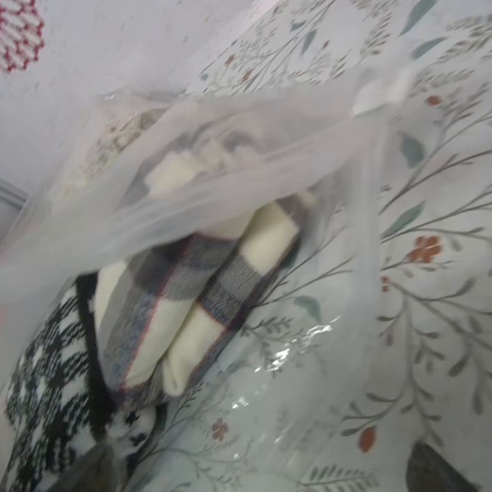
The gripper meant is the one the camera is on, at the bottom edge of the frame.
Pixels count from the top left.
What's the sideways correction so the jaws line up with the bag at pixel column 298, row 325? (Unit: m) Answer in JSON. Count right as positive. -> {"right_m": 0.022}
Along the viewing direction, how far away is the bag at pixel column 298, row 325? (Unit: m) Answer in JSON. -> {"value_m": 0.215}
